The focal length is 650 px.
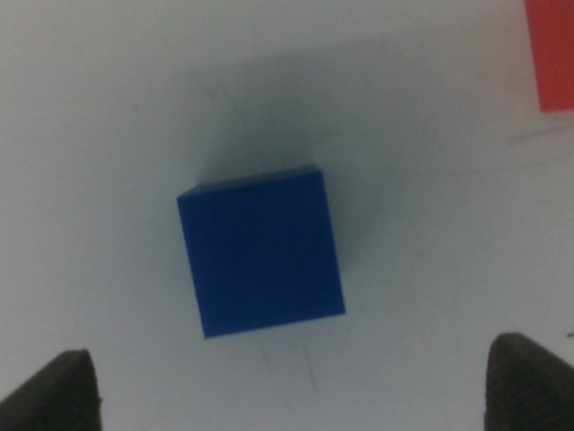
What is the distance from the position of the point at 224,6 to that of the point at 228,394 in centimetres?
15.9

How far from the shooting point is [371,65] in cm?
25.7

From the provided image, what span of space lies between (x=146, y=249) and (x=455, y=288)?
12.9cm

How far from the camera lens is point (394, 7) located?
0.835 ft

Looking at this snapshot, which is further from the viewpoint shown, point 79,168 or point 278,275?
point 79,168

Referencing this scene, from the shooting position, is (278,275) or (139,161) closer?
(278,275)

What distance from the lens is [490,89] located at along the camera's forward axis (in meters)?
0.259

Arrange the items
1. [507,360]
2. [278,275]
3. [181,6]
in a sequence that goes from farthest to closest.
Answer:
[181,6]
[278,275]
[507,360]

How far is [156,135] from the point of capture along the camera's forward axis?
0.854ft

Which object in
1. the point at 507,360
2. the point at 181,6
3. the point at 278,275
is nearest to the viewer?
the point at 507,360

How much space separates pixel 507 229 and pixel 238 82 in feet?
0.408

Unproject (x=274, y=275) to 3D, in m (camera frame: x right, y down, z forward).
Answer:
(-0.004, 0.020, 0.218)

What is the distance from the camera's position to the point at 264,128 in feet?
0.853

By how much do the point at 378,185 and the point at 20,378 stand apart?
169mm

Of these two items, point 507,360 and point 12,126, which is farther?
point 12,126

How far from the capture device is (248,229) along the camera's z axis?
0.710ft

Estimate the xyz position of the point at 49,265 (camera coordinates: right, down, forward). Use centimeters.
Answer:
(-9.8, 2.1, 26.5)

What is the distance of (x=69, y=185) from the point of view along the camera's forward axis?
262 mm

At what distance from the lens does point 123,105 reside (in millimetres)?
258

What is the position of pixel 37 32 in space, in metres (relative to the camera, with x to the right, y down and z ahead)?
(-0.097, -0.071, 0.252)

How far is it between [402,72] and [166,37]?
9.4 centimetres

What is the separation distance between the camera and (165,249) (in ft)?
0.873

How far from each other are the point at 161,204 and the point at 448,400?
146 mm
